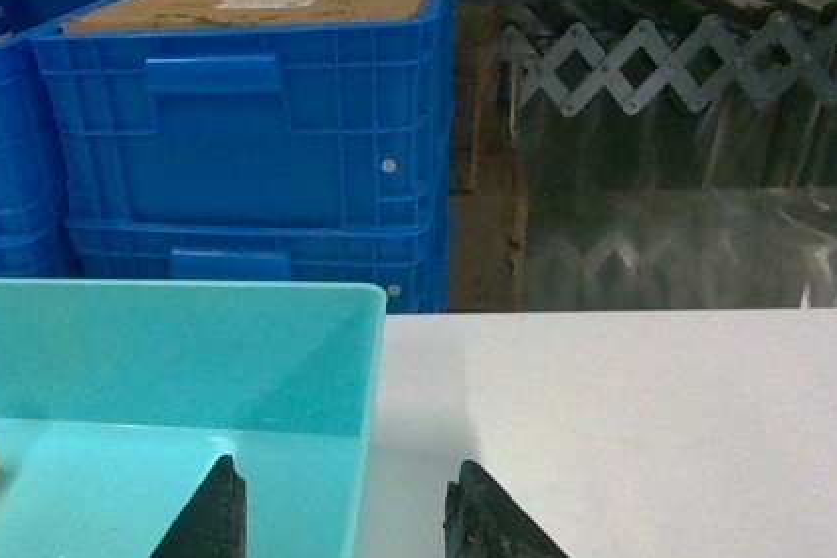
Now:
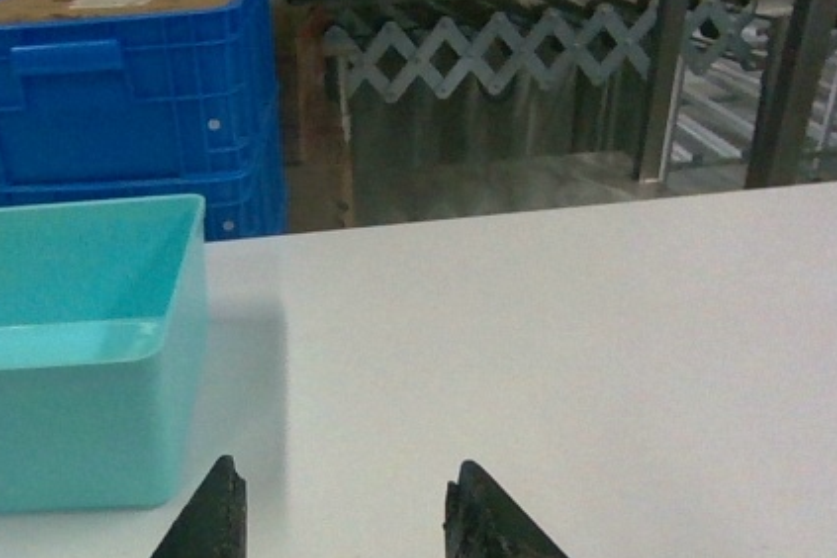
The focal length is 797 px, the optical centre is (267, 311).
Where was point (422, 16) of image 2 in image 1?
[614, 17]
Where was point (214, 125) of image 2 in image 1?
[389, 167]
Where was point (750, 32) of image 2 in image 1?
out of view
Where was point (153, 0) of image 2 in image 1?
[317, 1]
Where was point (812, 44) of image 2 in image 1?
out of view
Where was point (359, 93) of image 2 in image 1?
[531, 104]
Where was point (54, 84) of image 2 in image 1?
[194, 105]
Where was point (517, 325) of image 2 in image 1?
[825, 505]
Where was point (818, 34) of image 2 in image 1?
out of view
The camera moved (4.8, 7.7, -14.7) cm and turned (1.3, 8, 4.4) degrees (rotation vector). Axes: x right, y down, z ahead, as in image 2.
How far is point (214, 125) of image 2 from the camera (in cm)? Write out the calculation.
In image 1: (389, 167)
Lens distortion: small
Corrected for the turn = (389, 167) rotated by (-1.3, -8, -4.4) degrees = (266, 182)
Parallax in y = 182 - 125 = 57 px
Pixels from centre = 182 - 311 = -129 px
Depth = (focal length × move down - pixels from centre × move ahead) / parallax = (797 × 7.7 - (-129) × (-14.7)) / 57 = (6136.9 - 1896.3) / 57 = 4240.6 / 57 = 74.4 cm
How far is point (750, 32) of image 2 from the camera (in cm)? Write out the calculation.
In image 1: out of view, so can't triangulate
Depth by eye ≈ 140.6 cm
